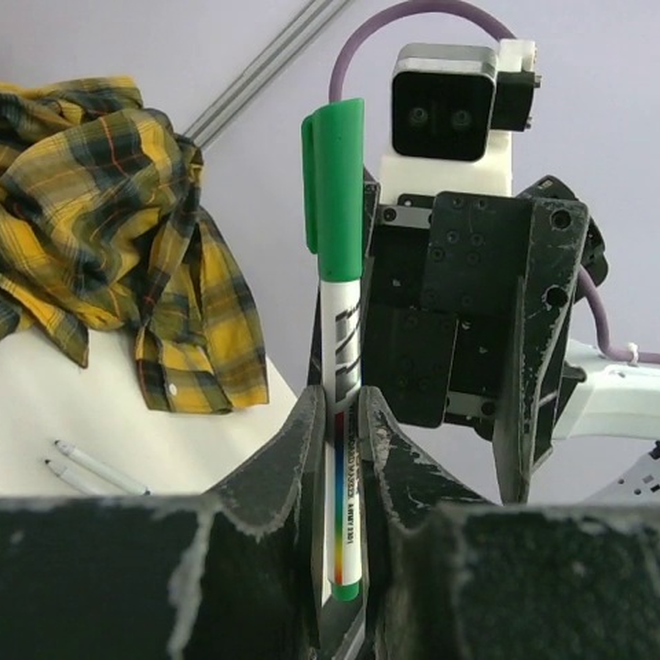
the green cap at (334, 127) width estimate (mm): 13
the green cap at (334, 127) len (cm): 3.9
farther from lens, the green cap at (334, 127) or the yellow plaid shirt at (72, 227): yellow plaid shirt
